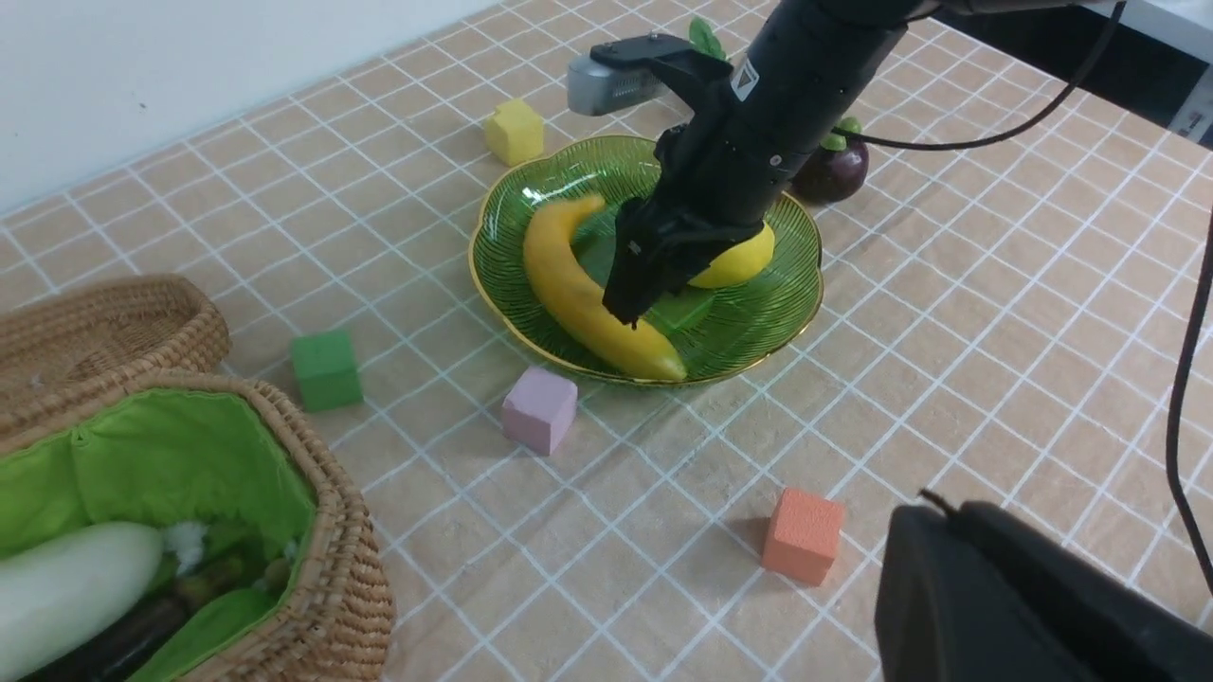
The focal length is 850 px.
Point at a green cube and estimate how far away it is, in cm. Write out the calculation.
Location: (322, 353)
Opposite edges: (318, 334), (333, 407)
Apparent span = sqrt((333 - 318)**2 + (407 - 334)**2) = 75 px
Actual span ~ 4.7 cm
Distance = focal length * actual span / apparent span = 850 * 4.7 / 75 = 53.3 cm
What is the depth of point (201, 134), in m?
0.711
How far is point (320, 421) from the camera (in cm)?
53.8
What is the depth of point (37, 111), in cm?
62.2
